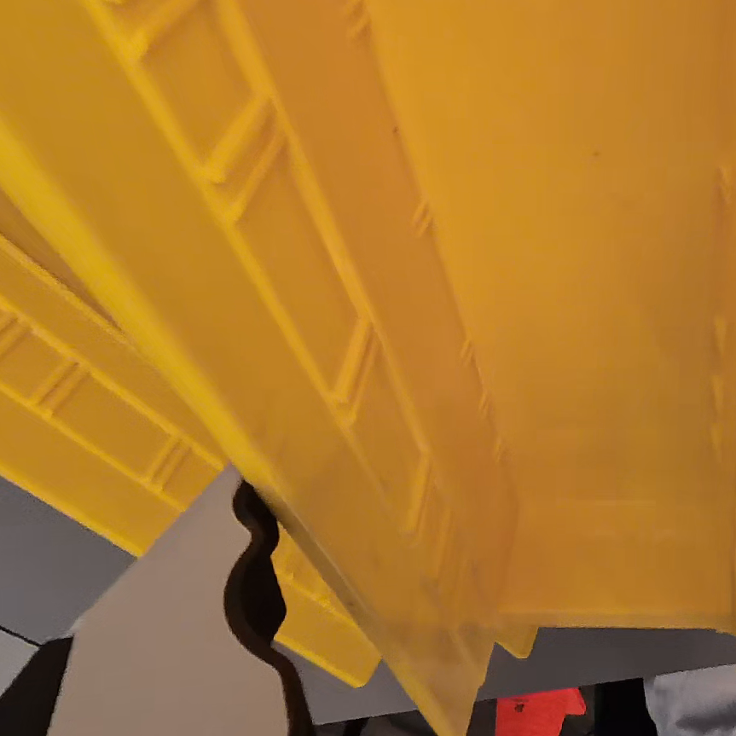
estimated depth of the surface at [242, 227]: 13.0cm
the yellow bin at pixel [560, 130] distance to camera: 17.8cm
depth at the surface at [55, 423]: 29.1cm
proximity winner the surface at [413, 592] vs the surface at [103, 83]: The surface at [103, 83]
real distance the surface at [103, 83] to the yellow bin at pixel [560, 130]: 10.8cm
